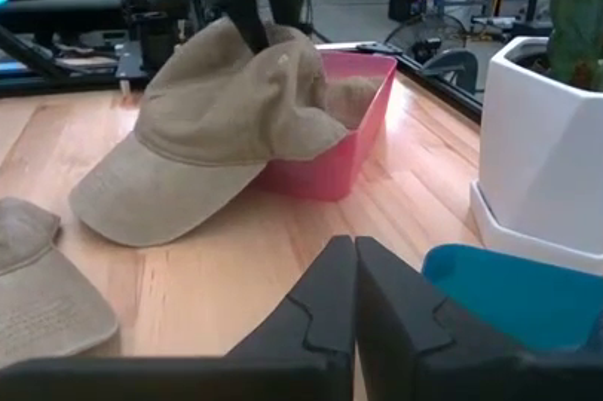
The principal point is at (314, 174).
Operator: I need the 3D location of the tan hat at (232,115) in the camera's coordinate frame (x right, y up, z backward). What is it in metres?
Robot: (-0.056, 0.044, -0.349)
